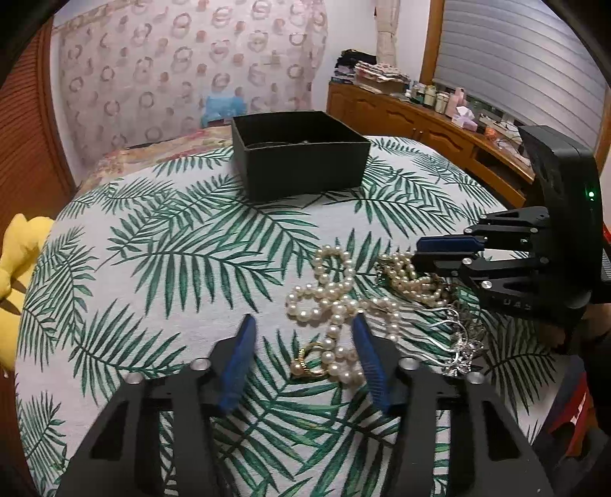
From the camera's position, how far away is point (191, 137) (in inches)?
42.62

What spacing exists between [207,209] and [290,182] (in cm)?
8.6

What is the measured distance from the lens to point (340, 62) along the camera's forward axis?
5.182ft

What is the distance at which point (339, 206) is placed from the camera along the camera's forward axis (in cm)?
22.9

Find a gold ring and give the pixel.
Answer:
[307, 361]

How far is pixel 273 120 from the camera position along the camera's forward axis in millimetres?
272

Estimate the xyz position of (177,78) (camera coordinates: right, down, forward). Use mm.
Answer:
(-1006, -1429, 1229)

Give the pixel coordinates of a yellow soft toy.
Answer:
[19,264]

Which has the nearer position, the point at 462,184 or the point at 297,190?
the point at 297,190

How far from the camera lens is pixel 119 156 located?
89.4 centimetres

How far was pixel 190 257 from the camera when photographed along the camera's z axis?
0.17 m

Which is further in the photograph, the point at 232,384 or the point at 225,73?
the point at 225,73

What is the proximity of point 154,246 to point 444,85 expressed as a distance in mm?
2118

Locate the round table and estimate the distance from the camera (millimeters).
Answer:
(172, 245), 179 millimeters

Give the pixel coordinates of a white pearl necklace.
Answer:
(332,294)

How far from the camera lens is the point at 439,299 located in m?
0.16

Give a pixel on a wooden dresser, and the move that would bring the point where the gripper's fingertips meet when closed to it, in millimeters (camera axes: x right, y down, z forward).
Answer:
[439,122], offset (783, -834, 901)

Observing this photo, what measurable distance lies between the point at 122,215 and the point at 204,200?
10.5cm

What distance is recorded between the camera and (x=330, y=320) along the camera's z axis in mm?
148

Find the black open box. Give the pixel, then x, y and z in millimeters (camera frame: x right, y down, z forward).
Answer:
[298, 153], at (-6, -96, 196)

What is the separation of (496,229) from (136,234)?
0.33m

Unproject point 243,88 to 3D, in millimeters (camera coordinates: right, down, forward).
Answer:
(-520, -1447, 1551)

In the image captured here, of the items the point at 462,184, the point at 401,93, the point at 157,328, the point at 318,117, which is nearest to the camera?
the point at 157,328
